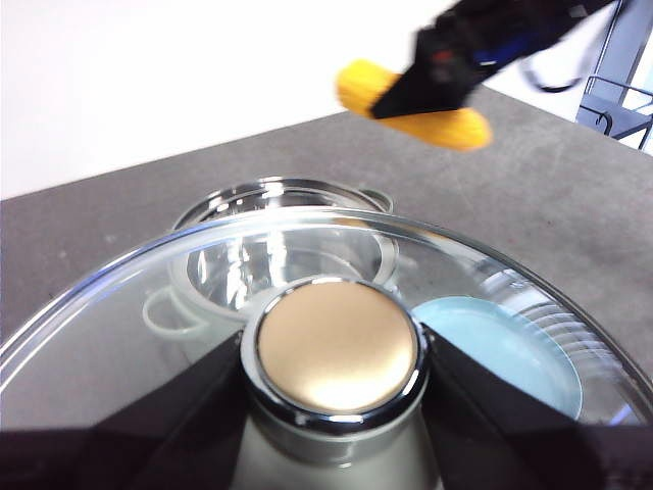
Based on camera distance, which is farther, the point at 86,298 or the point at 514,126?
the point at 514,126

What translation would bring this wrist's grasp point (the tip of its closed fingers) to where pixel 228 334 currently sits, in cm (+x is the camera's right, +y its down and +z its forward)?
(-3.9, 0.6, 3.7)

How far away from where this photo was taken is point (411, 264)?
19.2cm

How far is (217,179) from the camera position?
0.824 metres

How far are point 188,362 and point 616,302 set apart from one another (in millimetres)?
609

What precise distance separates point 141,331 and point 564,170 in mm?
870

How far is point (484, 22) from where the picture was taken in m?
0.348

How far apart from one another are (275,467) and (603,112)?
2.149m

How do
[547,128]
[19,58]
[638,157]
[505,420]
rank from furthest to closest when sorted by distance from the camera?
[547,128]
[638,157]
[19,58]
[505,420]

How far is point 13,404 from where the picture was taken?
14.2 cm

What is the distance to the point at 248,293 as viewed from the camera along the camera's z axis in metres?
0.185

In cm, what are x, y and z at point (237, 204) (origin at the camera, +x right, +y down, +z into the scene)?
(-11.4, -4.8, 54.3)

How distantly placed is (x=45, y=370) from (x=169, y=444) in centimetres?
10.1

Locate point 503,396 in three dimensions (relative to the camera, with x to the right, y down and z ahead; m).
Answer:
(0.032, 0.029, 0.089)

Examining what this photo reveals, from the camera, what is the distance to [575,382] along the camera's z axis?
0.495 ft

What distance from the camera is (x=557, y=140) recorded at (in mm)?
960

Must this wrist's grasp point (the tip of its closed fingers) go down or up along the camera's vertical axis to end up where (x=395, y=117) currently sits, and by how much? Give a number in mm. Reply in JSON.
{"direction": "up", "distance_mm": 137}

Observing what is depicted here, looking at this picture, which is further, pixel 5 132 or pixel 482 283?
pixel 5 132

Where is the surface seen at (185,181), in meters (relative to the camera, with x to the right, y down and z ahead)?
(-0.263, -0.114, 0.820)

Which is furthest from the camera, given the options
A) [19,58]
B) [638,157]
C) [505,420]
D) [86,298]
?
[638,157]

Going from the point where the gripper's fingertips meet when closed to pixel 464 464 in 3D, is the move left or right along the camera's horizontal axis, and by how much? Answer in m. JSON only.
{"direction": "right", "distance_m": 0.026}

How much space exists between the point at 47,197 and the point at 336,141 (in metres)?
0.528

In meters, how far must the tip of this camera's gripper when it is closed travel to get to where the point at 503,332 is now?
0.072

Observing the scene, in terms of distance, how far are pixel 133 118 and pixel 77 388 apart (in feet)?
2.535

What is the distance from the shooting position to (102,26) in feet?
2.348

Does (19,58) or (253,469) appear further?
(19,58)

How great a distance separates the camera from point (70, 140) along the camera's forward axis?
0.781 meters
